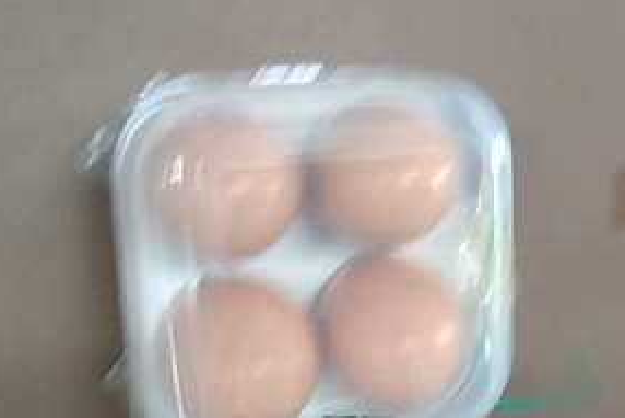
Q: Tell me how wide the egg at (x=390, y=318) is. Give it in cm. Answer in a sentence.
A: In reality, the egg at (x=390, y=318) is 4.0 cm wide.
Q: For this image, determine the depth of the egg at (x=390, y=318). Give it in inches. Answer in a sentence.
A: The depth of the egg at (x=390, y=318) is 9.5 in.
